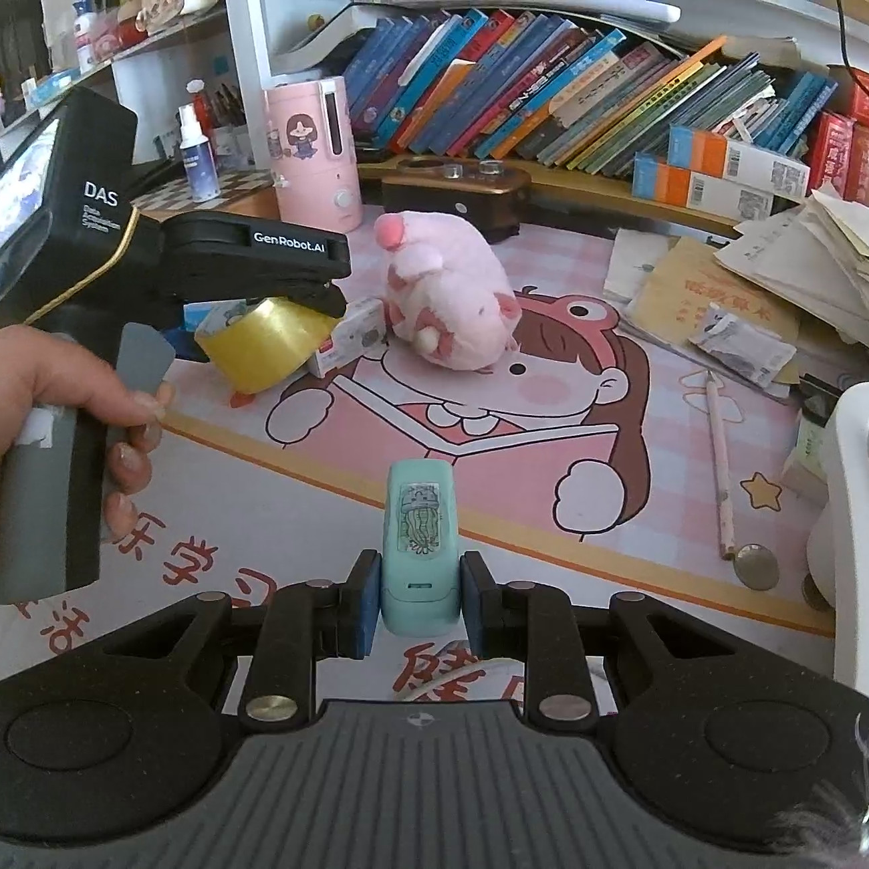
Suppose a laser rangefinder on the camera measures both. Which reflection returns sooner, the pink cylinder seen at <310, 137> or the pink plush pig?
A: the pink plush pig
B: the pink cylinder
A: the pink plush pig
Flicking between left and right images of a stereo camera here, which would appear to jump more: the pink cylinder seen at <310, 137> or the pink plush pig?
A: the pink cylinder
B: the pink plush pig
B: the pink plush pig
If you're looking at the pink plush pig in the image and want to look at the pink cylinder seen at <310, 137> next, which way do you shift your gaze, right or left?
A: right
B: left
B: left
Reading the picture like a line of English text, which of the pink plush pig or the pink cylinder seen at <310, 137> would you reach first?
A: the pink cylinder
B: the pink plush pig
A: the pink cylinder
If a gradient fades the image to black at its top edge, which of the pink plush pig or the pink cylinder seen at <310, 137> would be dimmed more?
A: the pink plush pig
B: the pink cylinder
B: the pink cylinder
